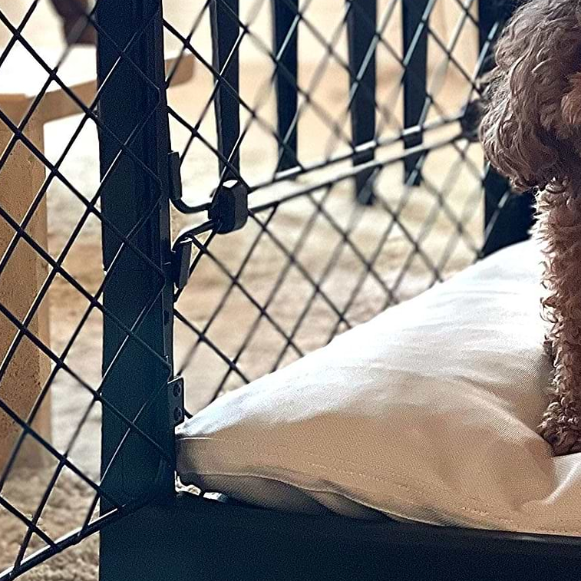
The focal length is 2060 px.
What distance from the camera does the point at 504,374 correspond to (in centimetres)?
123

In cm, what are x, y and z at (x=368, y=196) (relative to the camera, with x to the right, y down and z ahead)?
(9, -10, 230)

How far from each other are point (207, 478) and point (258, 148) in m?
1.63

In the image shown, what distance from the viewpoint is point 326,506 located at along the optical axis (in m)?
1.13

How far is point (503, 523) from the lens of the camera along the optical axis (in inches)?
42.8

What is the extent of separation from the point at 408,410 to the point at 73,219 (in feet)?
2.31

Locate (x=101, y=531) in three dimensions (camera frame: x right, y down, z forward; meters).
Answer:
(-0.10, 0.13, 1.13)

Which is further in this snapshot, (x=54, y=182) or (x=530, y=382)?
(x=54, y=182)

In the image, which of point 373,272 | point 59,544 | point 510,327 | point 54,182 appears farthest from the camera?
point 54,182

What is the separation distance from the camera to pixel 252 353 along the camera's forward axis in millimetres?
1806

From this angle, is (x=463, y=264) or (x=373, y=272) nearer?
(x=373, y=272)

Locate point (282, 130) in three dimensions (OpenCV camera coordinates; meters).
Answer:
(-0.01, -0.14, 1.83)

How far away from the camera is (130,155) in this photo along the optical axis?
110cm

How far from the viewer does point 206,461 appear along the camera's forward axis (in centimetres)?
115

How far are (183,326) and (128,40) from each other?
0.87 m

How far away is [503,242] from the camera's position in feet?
5.23

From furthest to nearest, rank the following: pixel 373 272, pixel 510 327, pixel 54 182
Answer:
pixel 54 182
pixel 373 272
pixel 510 327

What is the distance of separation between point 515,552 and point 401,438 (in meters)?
0.09

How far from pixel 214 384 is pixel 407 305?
388mm

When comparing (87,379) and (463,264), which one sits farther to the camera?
(463,264)

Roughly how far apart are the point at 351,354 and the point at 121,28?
254 mm

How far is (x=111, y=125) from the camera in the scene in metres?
1.11

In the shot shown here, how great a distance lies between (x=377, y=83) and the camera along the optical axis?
9.28ft
